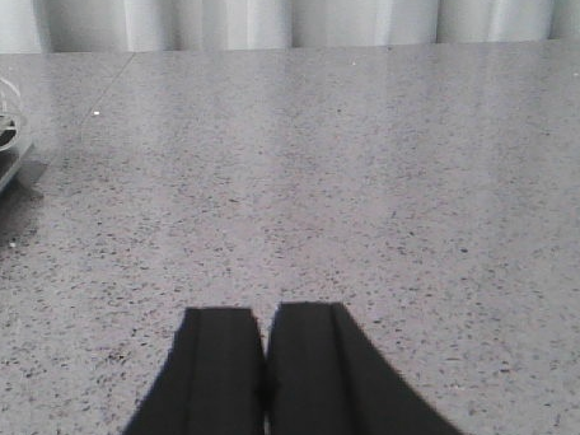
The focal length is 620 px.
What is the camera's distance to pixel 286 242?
1.040 ft

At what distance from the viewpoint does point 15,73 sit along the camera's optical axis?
1.963 feet

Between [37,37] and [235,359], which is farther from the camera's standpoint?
[37,37]

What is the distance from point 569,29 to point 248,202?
0.523m

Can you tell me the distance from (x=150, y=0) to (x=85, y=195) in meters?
0.360

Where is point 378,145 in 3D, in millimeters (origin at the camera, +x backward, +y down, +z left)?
(-429, -49, -60)

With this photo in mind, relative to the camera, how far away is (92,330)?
25.6cm

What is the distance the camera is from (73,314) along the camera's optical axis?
0.869 feet

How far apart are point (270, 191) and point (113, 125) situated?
0.169m

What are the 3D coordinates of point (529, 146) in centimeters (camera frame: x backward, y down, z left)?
(-42.6, -4.7, -15.8)

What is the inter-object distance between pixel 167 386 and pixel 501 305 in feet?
0.707

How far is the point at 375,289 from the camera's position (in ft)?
0.926

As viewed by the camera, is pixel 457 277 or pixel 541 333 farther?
pixel 457 277

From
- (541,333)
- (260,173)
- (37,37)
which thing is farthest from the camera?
(37,37)

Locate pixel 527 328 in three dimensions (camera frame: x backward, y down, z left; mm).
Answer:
(-260, 44, -94)

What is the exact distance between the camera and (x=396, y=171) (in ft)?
1.286

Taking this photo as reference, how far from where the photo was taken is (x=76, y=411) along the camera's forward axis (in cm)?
21.8

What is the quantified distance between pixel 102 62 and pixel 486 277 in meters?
0.481

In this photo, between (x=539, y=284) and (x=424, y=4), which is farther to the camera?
(x=424, y=4)

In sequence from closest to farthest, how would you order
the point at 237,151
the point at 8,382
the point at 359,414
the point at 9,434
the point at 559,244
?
the point at 359,414, the point at 9,434, the point at 8,382, the point at 559,244, the point at 237,151

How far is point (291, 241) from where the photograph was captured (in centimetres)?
31.8

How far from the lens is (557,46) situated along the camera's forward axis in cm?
65.9

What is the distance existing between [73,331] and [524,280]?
0.197m
